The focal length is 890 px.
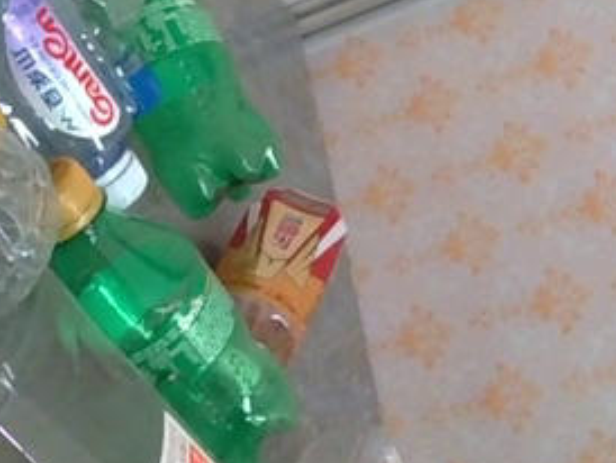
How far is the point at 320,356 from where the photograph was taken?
626 mm

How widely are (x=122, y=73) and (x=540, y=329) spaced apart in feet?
1.60

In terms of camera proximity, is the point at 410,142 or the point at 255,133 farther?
the point at 410,142

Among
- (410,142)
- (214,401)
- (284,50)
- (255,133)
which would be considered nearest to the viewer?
(214,401)

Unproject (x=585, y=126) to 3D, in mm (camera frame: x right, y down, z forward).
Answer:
(244, -91, 787)

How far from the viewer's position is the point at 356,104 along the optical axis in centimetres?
87.7

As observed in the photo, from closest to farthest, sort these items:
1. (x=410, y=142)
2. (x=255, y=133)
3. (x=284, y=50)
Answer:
(x=255, y=133) < (x=284, y=50) < (x=410, y=142)

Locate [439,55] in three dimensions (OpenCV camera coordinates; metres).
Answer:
(0.125, -0.168, 0.856)

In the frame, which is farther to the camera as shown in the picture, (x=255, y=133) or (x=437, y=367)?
(x=437, y=367)

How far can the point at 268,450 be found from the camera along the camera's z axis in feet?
1.64

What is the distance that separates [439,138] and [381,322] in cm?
18.1

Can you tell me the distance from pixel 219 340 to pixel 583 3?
60.0 cm

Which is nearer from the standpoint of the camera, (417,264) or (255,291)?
(255,291)

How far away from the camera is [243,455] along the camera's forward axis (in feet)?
1.26

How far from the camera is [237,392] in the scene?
0.37 meters

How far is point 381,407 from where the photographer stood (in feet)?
2.59

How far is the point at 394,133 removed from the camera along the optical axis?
85.4 cm

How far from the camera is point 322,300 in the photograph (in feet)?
2.19

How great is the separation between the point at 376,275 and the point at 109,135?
0.52m

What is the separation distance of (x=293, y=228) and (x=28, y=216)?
0.25 metres

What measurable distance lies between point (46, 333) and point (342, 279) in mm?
471

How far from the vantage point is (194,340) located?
0.34 metres

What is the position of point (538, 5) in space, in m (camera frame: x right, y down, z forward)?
(0.213, -0.208, 0.830)
